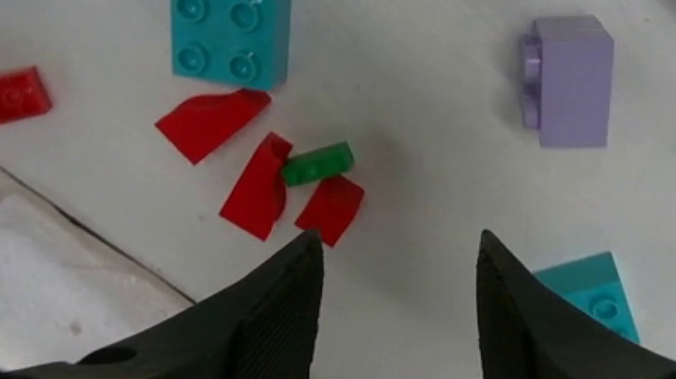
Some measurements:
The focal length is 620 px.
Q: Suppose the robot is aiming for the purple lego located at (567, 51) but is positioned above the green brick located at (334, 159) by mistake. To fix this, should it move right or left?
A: right
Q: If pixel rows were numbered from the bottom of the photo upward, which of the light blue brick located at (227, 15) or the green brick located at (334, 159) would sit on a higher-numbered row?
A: the light blue brick
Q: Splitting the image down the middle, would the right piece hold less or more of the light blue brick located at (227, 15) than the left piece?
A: less
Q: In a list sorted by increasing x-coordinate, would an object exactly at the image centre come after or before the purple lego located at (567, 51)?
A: before
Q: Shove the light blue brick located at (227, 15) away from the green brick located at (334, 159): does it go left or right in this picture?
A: left
